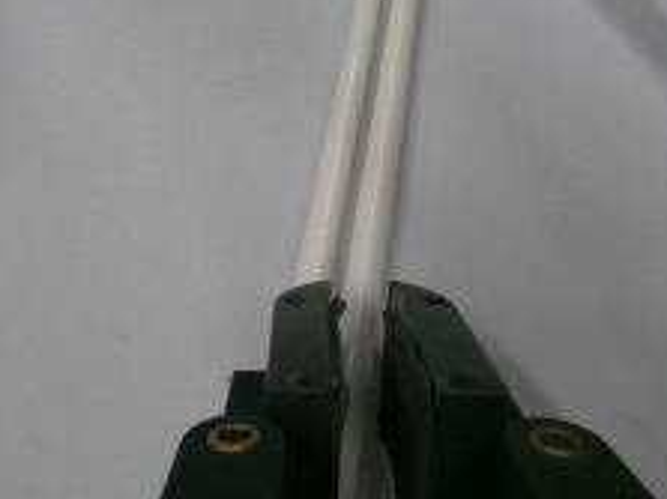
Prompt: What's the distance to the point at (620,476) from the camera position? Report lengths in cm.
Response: 6.2 cm

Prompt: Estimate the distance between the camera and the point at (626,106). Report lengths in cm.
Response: 13.1 cm

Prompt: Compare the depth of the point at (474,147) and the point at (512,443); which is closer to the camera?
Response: the point at (512,443)

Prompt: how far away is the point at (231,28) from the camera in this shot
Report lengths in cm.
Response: 14.5 cm

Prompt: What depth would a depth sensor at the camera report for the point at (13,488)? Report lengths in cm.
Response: 11.1 cm

